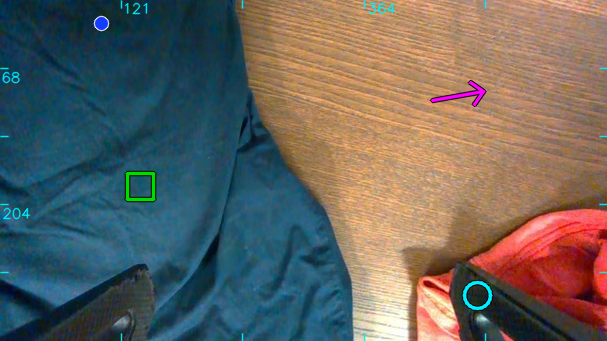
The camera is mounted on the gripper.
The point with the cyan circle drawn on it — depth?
8.2 cm
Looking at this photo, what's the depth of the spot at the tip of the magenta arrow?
22.1 cm
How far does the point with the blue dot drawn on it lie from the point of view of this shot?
20.5 cm
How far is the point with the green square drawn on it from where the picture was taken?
20.7 cm
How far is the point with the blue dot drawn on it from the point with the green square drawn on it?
11.3 cm
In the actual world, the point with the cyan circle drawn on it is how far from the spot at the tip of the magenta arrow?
18.6 cm
